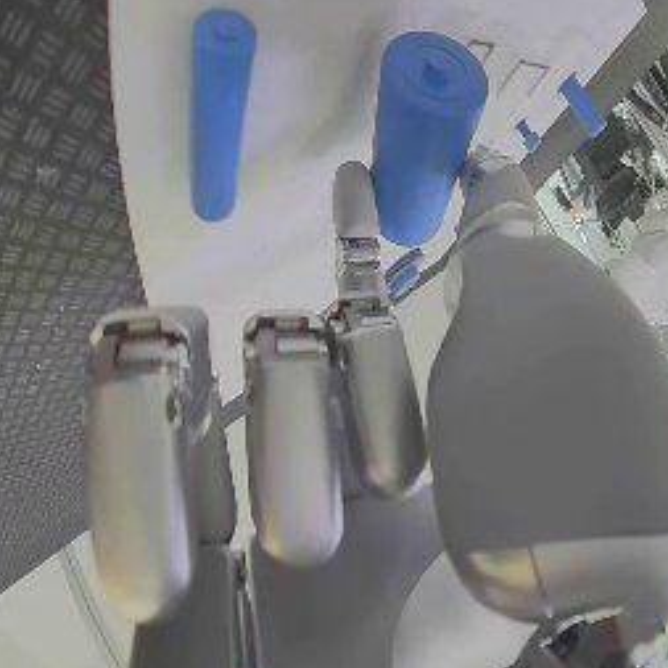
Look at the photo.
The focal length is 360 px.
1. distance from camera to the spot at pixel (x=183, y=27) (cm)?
7.0
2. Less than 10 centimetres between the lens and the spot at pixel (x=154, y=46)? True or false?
True.
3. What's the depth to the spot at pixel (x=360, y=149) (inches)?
6.0
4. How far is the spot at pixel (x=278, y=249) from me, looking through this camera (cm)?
18.5
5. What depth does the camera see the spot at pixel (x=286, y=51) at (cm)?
9.1
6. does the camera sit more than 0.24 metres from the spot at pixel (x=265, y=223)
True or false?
False.
